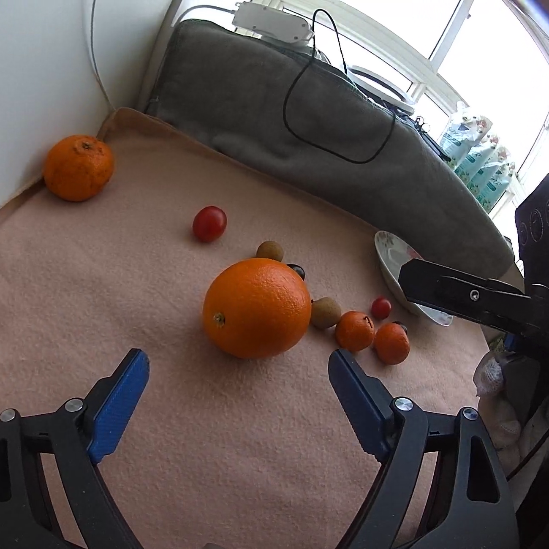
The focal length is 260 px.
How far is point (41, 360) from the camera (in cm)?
11.0
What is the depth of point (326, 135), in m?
0.304
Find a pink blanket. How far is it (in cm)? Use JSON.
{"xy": [233, 452], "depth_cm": 12.3}
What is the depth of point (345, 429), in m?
0.156
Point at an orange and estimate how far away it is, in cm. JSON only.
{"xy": [256, 309], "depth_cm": 13.4}
